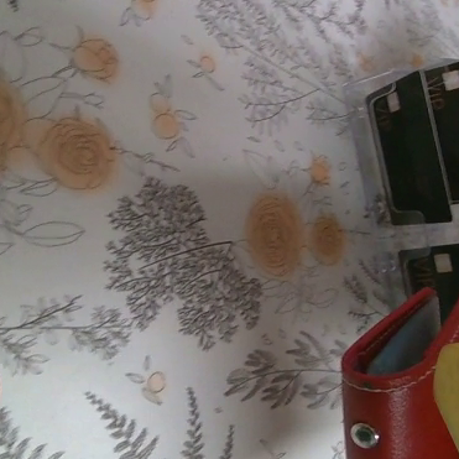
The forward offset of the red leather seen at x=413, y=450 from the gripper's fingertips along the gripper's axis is 1.1 centimeters.
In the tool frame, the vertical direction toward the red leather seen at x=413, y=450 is down.
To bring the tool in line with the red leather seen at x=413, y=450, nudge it right.
